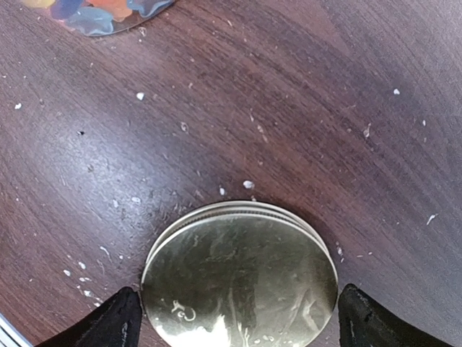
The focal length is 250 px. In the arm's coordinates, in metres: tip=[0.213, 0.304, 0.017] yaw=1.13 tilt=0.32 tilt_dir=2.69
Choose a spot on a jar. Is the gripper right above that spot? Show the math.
Jar: at (90, 17)
Spot straight below the gripper: (238, 303)
Offset right in the picture ~ -0.053 m
Offset up in the picture ~ 0.114 m
Picture right, in the arm's axes = (cos(yaw), sin(yaw)) = (cos(1.13), sin(1.13)) = (0.427, 0.904)
Picture up, in the arm's axes = (-sin(yaw), cos(yaw)) = (-0.904, 0.427)
Move = offset right * picture right + offset up * picture up = -0.053 * (0.427, 0.904) + 0.114 * (-0.904, 0.427) = (-0.126, 0.001) m
Target = tip + move = (0.213, 0.304) + (-0.126, 0.001) = (0.087, 0.305) m
Length of the move = sqrt((-0.126)**2 + 0.001**2) = 0.126 m
Lined up (within 0.02 m)? 0.126 >= 0.02, so no
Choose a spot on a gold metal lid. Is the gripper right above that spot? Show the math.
Gold metal lid: at (241, 274)
Spot straight below the gripper: (238, 303)
Offset right in the picture ~ 0.002 m
Offset up in the picture ~ 0.020 m
Picture right, in the arm's axes = (cos(yaw), sin(yaw)) = (cos(1.13), sin(1.13)) = (0.427, 0.904)
Picture up, in the arm's axes = (-sin(yaw), cos(yaw)) = (-0.904, 0.427)
Move = offset right * picture right + offset up * picture up = 0.002 * (0.427, 0.904) + 0.020 * (-0.904, 0.427) = (-0.017, 0.010) m
Target = tip + move = (0.213, 0.304) + (-0.017, 0.010) = (0.196, 0.314) m
Length of the move = sqrt((-0.017)**2 + 0.010**2) = 0.01972 m
Lined up (within 0.02 m)? 0.01972 < 0.02, so yes
